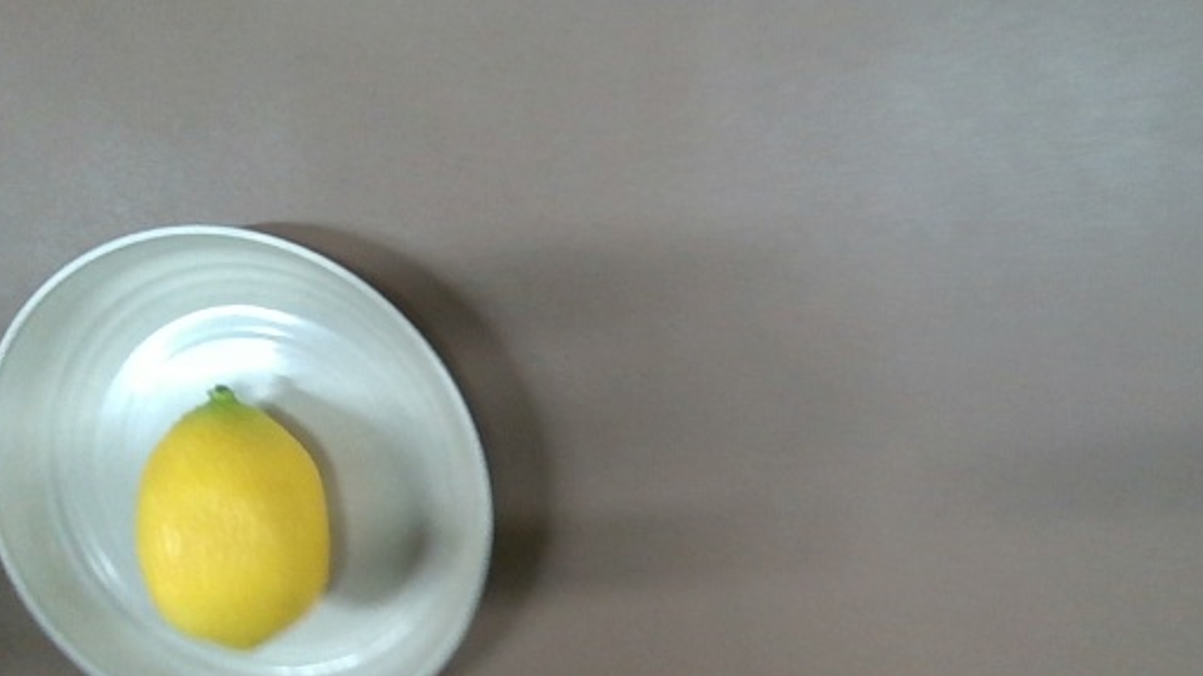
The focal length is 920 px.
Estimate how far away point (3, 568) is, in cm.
39.5
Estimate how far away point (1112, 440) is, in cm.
33.8
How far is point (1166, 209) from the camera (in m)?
0.316
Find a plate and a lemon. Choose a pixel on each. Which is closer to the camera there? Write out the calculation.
Plate: pixel (402, 410), depth ~ 34.9 cm
Lemon: pixel (237, 521), depth ~ 30.7 cm
Comparison: 30.7 < 34.9
Closer: lemon
